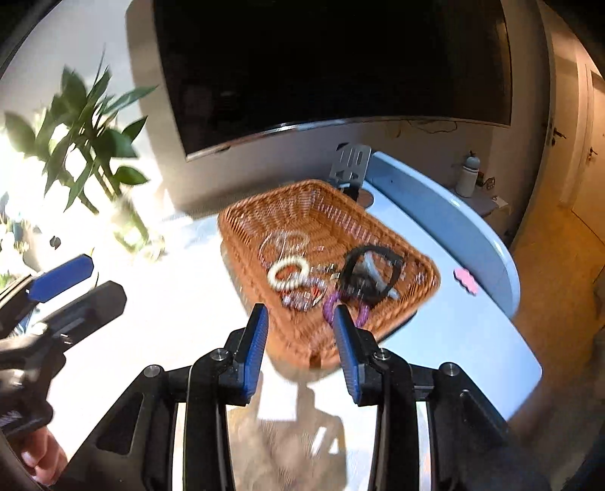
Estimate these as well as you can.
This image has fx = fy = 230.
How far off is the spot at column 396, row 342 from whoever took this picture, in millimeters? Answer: That's 238 mm.
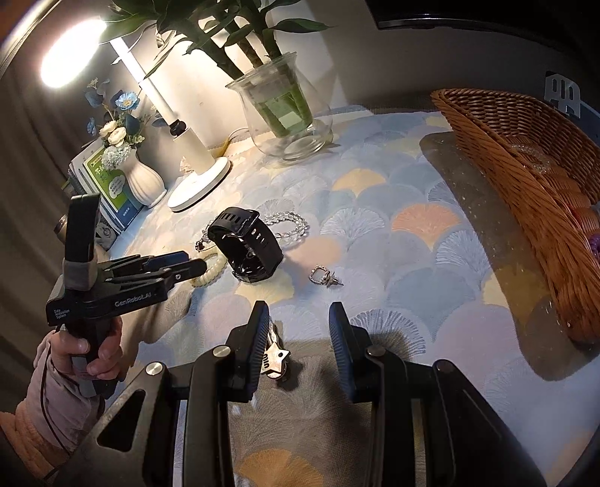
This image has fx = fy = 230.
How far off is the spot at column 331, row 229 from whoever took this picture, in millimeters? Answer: That's 206 mm.
